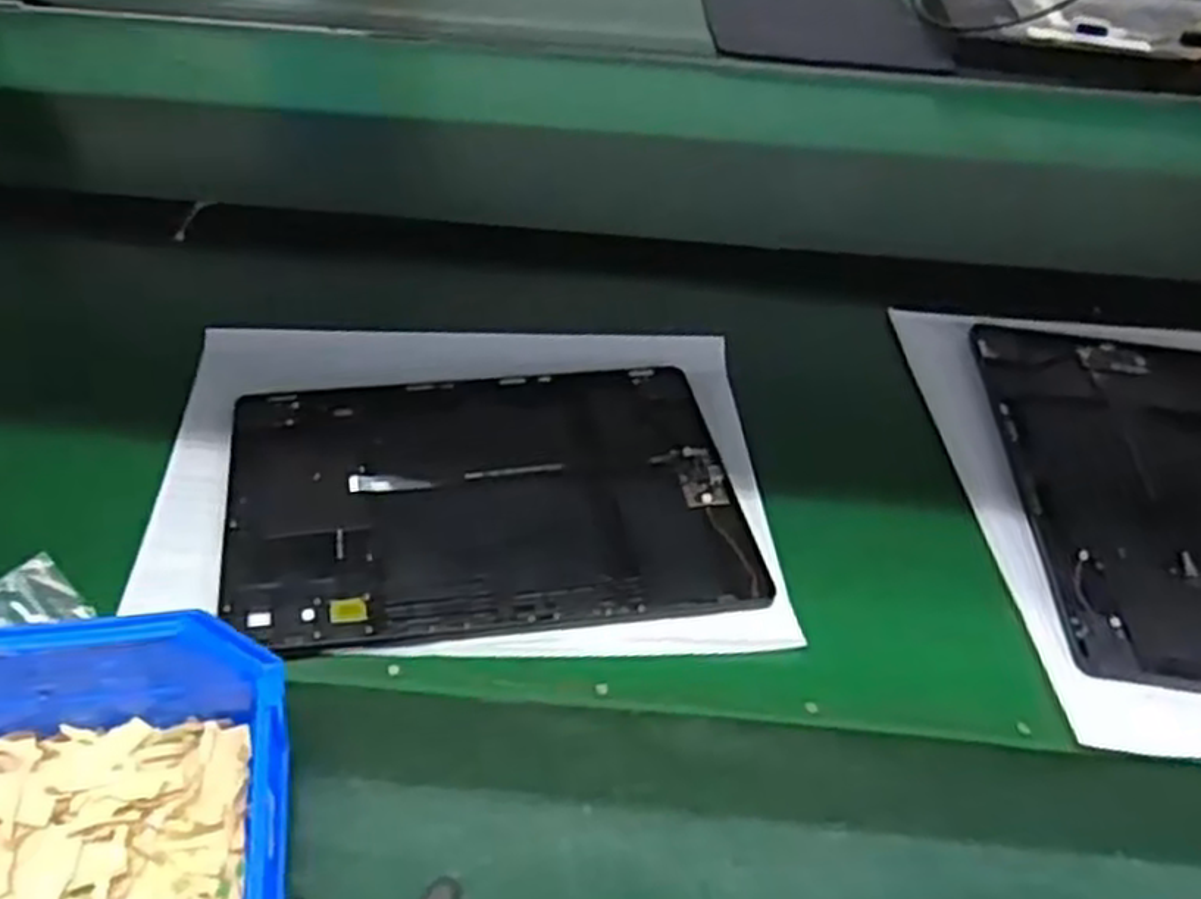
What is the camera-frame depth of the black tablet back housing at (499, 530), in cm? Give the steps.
Opposite edges: (220, 560), (745, 516)
Real span parallel to the image plane ≈ 24.9 cm
Apparent span = √((745 − 220)² + (560 − 516)²) = 527 px
Focal length ≈ 1020 px
Depth = focal length × real span ÷ apparent span = 1020 × 24.9 ÷ 527 = 48.2 cm
